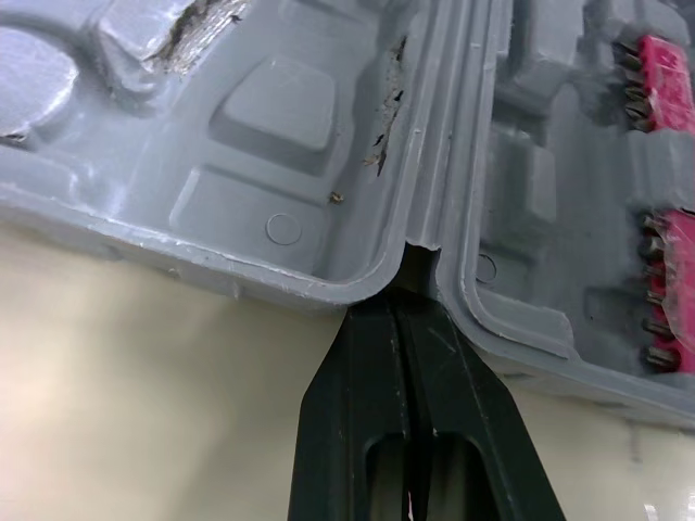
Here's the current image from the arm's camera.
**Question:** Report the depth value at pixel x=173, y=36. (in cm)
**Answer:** around 10.1 cm

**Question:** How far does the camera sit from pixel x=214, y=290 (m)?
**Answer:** around 0.090 m

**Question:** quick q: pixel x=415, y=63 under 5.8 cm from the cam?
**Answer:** no

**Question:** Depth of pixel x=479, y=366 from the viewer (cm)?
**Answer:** around 6.6 cm

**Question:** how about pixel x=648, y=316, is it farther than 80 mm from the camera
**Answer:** yes

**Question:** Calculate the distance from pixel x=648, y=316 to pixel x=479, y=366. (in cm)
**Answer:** around 7.5 cm

